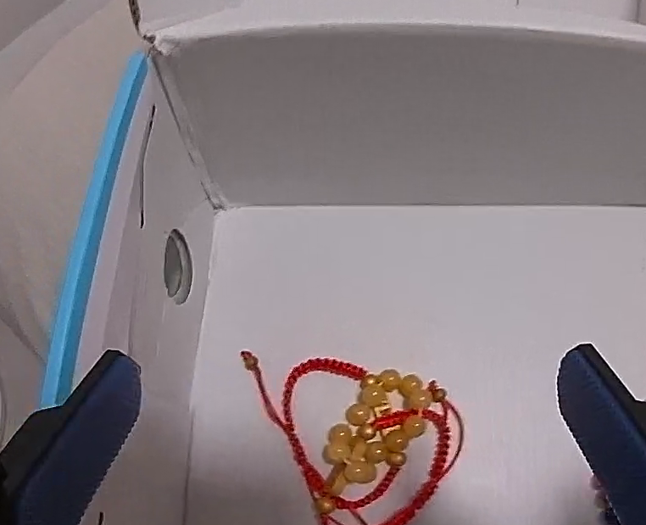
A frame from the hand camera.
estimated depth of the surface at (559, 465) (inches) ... 8.3
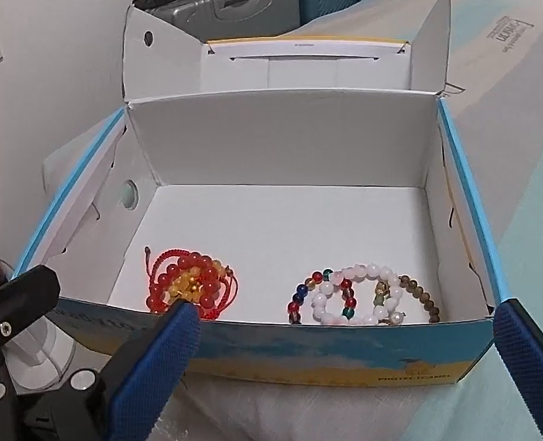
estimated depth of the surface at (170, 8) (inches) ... 29.4
